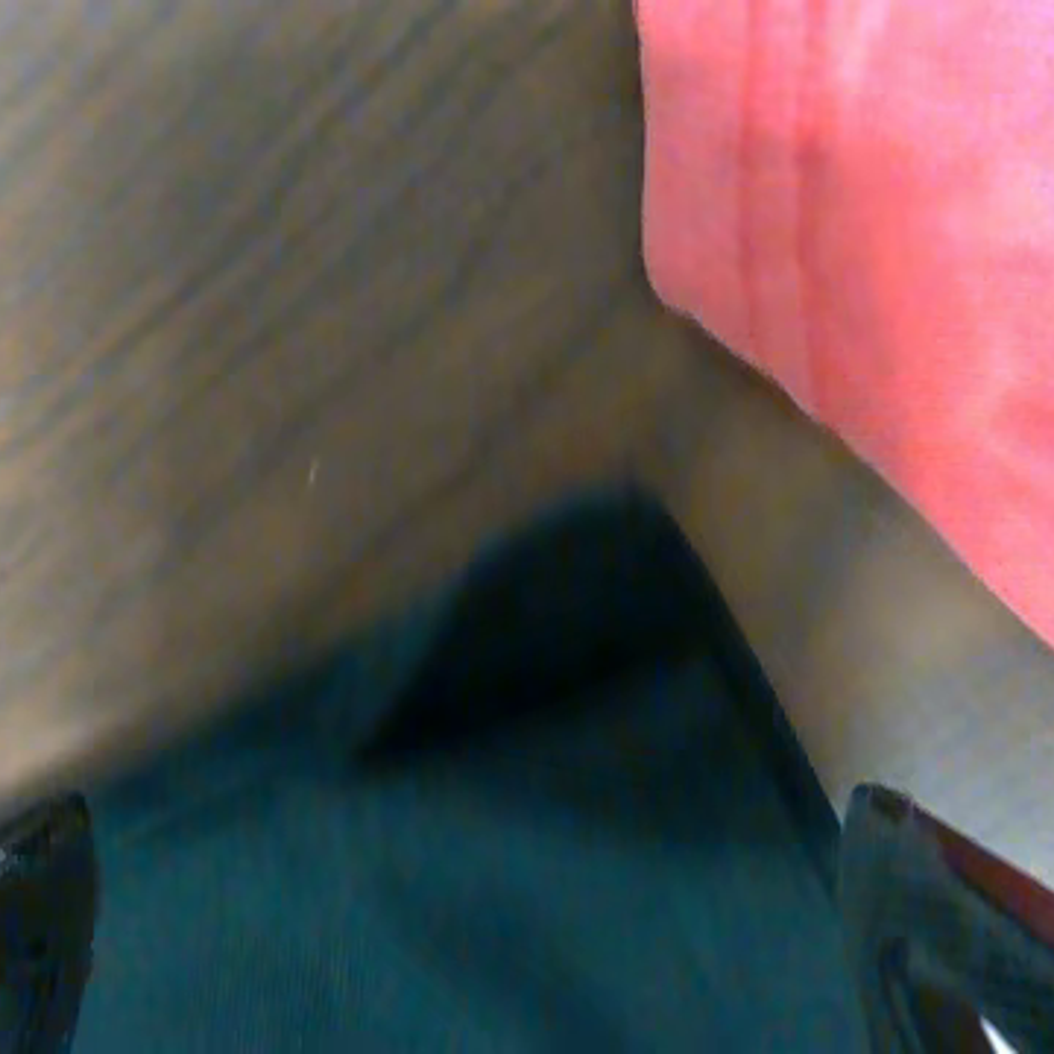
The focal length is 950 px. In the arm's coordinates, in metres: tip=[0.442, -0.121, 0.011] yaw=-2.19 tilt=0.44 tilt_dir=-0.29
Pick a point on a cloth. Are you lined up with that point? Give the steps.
Cloth: pixel (1026, 215)
Going straight down, the gripper lands at: (488, 799)
Offset right in the image ≈ 0.058 m
Offset up in the image ≈ 0.067 m
Image right, in the arm's axes = (cos(yaw), sin(yaw)) = (cos(-2.19), sin(-2.19)) = (-0.580, -0.814)
Image up, in the arm's axes = (-sin(yaw), cos(yaw)) = (0.814, -0.580)
Move = offset right · image right + offset up · image up = 0.058 · (-0.580, -0.814) + 0.067 · (0.814, -0.580) = (0.021, -0.086) m
New position = tip + move = (0.442, -0.121) + (0.021, -0.086) = (0.463, -0.207) m
Distance to move = √(0.021² + (-0.086)²) = 0.089 m
Lined up (within 0.02 m)? 0.089 ≥ 0.02, so no
